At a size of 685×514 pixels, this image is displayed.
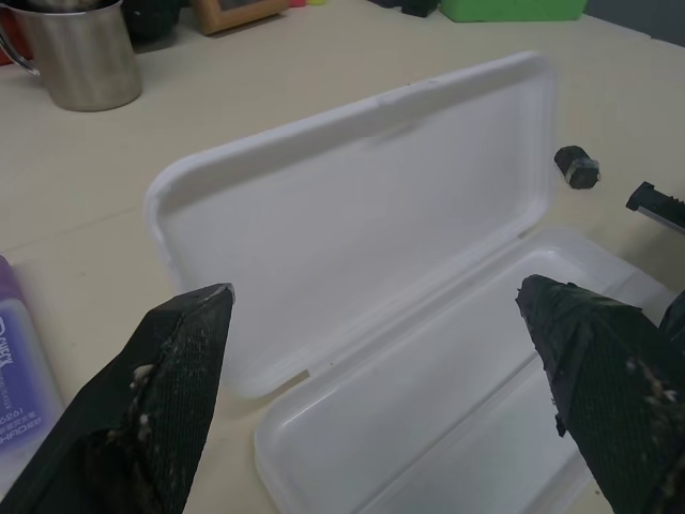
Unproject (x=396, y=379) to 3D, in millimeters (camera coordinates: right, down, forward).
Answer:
(25, 55, 194)

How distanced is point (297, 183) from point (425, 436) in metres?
0.118

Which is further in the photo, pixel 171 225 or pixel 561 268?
pixel 561 268

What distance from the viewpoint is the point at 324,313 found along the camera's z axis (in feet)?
0.641

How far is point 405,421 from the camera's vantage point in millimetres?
183

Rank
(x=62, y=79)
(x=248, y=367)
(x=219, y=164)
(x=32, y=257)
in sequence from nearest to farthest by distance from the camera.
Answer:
(x=219, y=164) → (x=248, y=367) → (x=32, y=257) → (x=62, y=79)

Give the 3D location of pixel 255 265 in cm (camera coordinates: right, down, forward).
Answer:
(-3.3, 0.2, 16.4)

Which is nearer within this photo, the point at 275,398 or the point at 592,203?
the point at 275,398

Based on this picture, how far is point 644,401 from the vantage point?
2.44 inches

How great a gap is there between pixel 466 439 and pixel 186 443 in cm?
14.2

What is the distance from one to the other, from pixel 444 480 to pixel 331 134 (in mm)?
143

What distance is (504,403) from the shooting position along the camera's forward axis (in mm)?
191

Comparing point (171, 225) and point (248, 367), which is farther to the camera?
point (248, 367)

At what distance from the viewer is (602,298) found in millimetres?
81

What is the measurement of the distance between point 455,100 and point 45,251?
24.4cm

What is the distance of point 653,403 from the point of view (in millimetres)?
61

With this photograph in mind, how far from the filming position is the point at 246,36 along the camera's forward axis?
0.514 m

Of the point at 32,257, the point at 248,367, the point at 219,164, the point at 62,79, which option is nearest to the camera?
the point at 219,164

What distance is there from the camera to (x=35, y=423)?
0.164 m

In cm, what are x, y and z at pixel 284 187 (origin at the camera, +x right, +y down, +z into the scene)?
(-2.2, -2.6, 15.8)

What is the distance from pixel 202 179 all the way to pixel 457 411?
0.144 metres

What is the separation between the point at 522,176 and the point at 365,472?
0.181 metres

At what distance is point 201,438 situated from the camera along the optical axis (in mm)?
77
